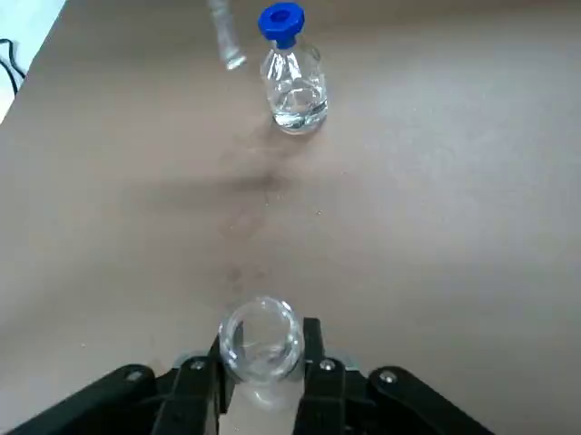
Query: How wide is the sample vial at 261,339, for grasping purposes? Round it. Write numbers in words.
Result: three centimetres
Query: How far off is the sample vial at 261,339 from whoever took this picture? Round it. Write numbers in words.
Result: twelve centimetres
